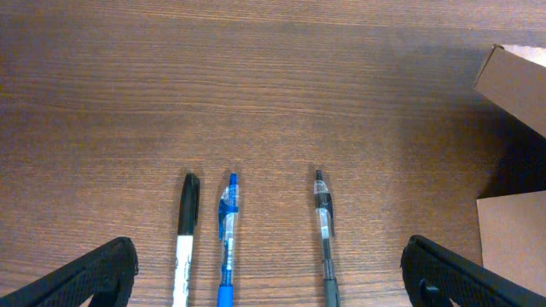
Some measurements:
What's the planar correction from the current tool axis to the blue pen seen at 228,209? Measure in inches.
left: 1.4 inches / down: 2.6 inches
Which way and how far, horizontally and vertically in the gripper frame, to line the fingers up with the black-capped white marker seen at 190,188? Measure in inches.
left: 2.7 inches / down: 2.1 inches
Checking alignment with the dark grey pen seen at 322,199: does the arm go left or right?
right
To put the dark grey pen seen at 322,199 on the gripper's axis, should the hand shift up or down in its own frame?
down
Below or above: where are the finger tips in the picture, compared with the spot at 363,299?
above
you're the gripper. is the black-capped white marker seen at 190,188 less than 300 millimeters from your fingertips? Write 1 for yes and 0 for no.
1
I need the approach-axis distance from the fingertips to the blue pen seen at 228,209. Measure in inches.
4.4 inches
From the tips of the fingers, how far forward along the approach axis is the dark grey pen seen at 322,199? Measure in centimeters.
12.1 centimeters
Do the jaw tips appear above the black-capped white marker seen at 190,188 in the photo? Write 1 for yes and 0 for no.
0
